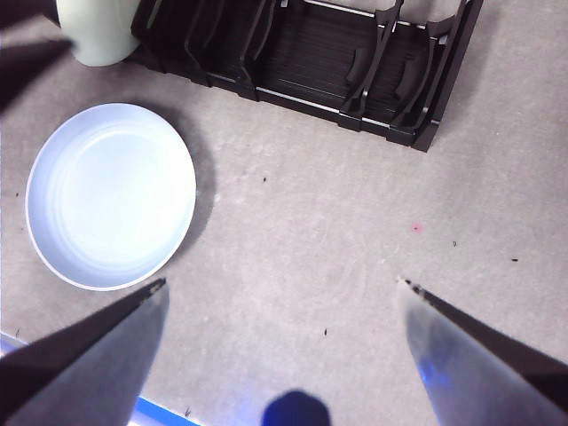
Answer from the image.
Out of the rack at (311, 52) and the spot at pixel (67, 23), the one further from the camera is the rack at (311, 52).
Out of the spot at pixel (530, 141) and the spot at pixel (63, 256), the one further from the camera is the spot at pixel (63, 256).
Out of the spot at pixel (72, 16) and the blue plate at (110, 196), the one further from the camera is the blue plate at (110, 196).
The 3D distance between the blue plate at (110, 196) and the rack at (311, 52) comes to 0.27 m.
